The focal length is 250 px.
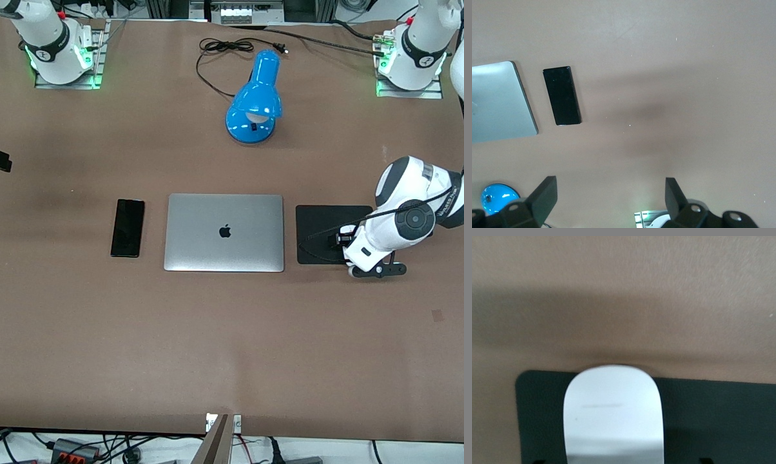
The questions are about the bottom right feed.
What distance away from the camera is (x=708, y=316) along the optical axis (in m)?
0.149

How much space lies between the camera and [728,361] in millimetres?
155

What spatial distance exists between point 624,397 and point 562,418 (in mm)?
48

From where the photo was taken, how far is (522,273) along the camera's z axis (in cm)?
14.6

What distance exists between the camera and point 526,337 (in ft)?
0.507

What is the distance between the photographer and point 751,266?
0.141m

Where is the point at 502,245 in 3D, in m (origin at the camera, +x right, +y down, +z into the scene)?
(-0.065, -0.055, 0.143)

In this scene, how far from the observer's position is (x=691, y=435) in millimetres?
168

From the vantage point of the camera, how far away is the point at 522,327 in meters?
0.153

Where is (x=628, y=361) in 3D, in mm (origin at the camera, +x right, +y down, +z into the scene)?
(3, 7, 157)

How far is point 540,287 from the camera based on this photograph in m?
0.147

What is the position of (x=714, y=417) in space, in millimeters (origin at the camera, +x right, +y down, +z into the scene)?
(61, 45, 164)

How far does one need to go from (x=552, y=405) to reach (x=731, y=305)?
127 millimetres

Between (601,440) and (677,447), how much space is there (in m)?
0.056

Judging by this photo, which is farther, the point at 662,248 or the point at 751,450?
the point at 751,450

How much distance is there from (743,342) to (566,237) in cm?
11.8

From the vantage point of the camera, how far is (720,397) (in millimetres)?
160

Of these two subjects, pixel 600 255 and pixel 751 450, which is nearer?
pixel 600 255

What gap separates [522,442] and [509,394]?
0.115ft

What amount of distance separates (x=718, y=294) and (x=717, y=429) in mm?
89
